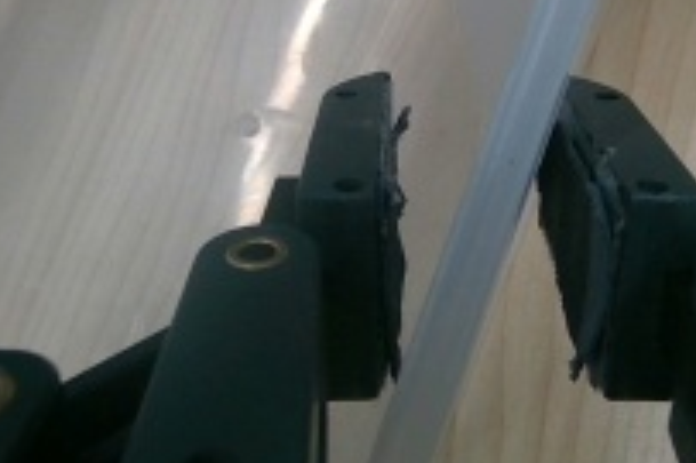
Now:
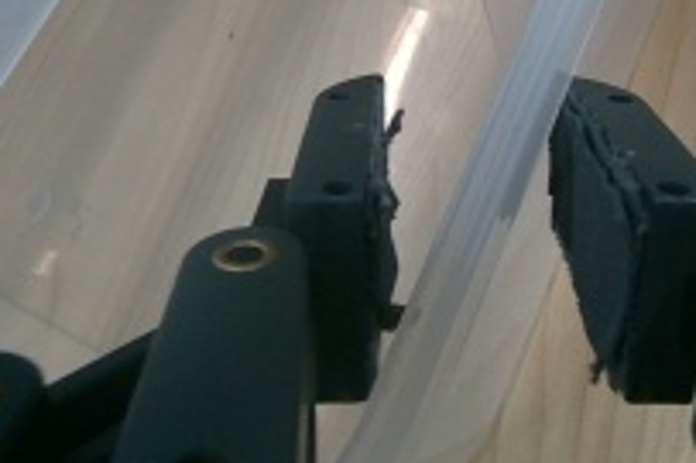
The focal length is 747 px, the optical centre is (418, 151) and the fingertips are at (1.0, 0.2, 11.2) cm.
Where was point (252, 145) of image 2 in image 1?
[166, 112]
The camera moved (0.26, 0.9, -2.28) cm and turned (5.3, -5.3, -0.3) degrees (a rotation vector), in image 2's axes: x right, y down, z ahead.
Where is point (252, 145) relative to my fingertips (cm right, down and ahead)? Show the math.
Same point in image 1: (166, 112)
Lens distortion: small
Corrected for the turn = (166, 112) rotated by (-5.3, 5.3, 0.3) degrees = (241, 180)
Shift in y = 180 - 145 = 35 px
Pixels from centre = 180 - 151 = 29 px
Depth = (focal length * move down - pixels from centre * move ahead) / shift = (747 * 0.9 - 29 * (-2.28)) / 35 = (672.3 - (-66.12)) / 35 = 738.42 / 35 = 21.1 cm
Right of the camera = (x - centre x) * depth / focal length = (252 - 418) * 21.1 / 747 = -4.7 cm
Down from the camera = (y - centre y) * depth / focal length = (145 - 151) * 21.1 / 747 = -0.2 cm
From the fingertips = (right, down, depth) - fingertips = (-4.7, -0.2, 21.1) - (1.0, 0.2, 11.2) = (-5.7, -0.4, 9.9) cm
Between the fingers? no
